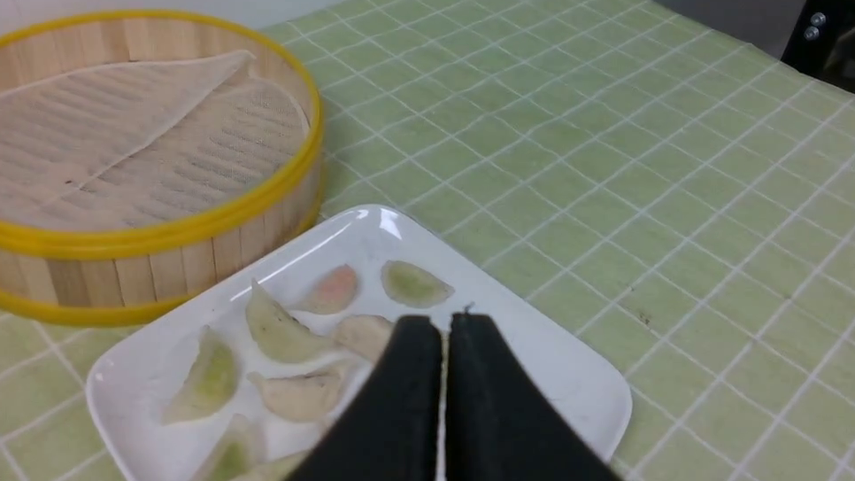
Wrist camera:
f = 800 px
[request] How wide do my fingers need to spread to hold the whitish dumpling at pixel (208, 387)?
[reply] 1.1 inches
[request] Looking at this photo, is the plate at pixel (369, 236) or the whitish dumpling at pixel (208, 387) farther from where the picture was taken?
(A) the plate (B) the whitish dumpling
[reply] (A)
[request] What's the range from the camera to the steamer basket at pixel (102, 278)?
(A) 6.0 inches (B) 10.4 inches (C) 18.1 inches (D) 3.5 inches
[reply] (C)
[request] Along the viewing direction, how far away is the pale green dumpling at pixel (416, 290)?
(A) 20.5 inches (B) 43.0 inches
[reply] (A)
